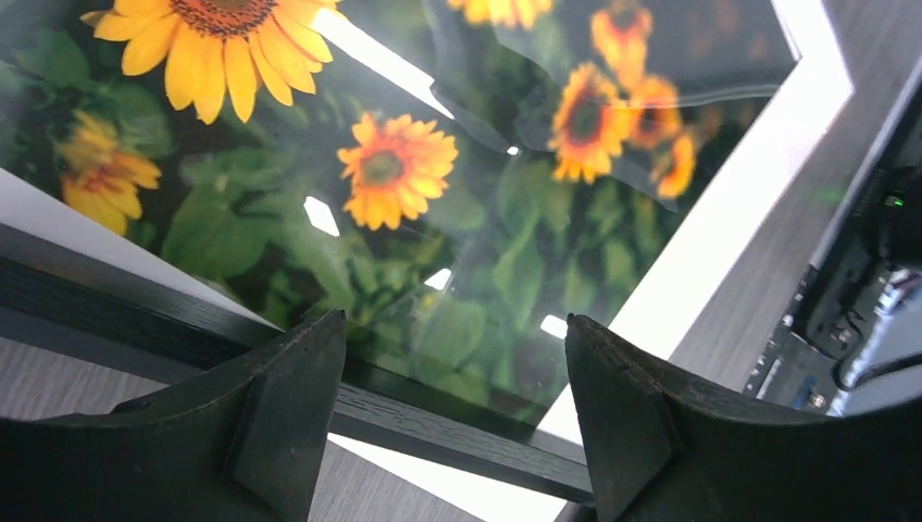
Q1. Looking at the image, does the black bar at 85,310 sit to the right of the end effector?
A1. no

